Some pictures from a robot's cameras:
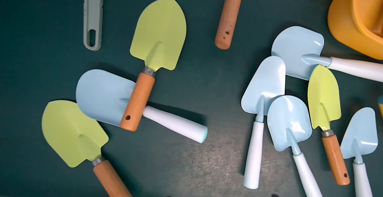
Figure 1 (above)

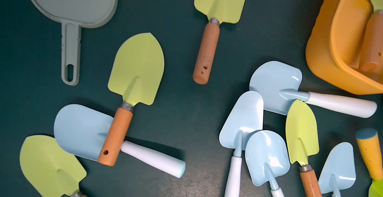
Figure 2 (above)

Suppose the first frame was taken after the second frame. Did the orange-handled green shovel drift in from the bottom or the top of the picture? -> the bottom
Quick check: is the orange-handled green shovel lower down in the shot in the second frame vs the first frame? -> yes
